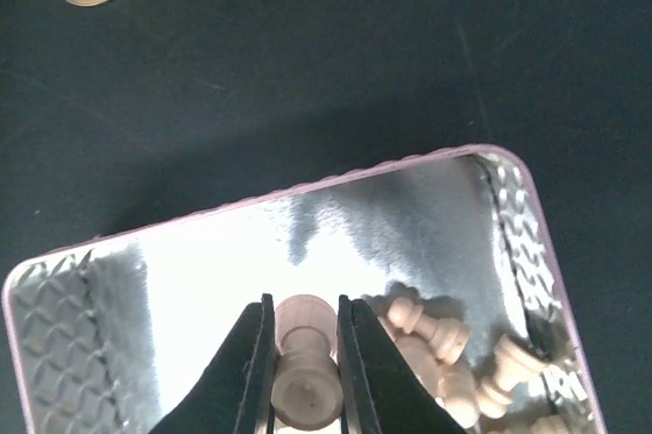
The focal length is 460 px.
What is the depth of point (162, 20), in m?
0.195
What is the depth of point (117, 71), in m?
0.198
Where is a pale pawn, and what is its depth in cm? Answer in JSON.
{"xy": [448, 334], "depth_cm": 15.6}
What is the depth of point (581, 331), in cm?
16.7
